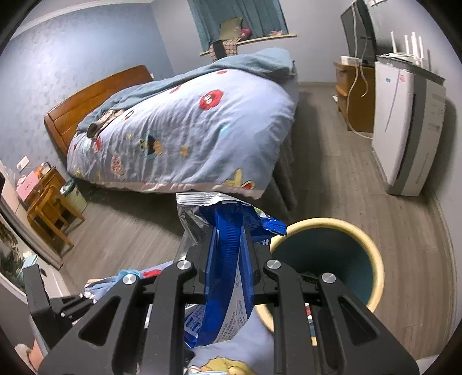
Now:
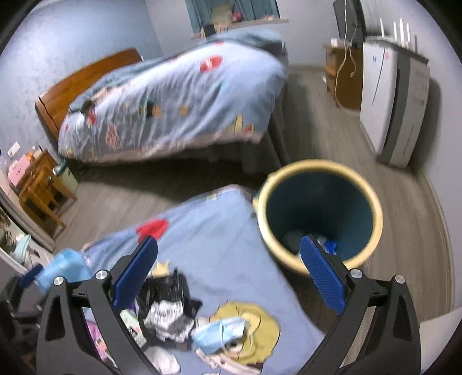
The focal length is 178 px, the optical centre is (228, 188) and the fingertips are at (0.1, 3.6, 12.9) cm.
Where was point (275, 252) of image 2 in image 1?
[266, 324]
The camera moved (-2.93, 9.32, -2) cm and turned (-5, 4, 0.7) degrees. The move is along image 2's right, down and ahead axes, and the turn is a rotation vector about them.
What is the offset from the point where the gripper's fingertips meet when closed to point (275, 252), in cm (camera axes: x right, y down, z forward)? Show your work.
Same point in image 1: (266, 324)
Lens distortion: too large to triangulate
Estimated depth ≈ 26.9 cm
Right of the camera ≈ 7.5 cm
Down from the camera ≈ 10.4 cm
Offset = (right, down, depth) - fingertips = (7.5, 10.4, 26.9) - (0.1, 3.6, 12.9) = (7.4, 6.8, 14.0) cm
Between the fingers? no
